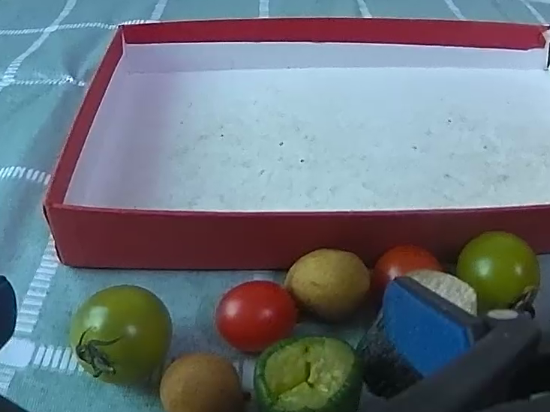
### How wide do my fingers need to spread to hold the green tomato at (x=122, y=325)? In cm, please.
around 3.3 cm

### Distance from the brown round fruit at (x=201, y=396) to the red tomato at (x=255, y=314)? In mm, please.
around 38 mm

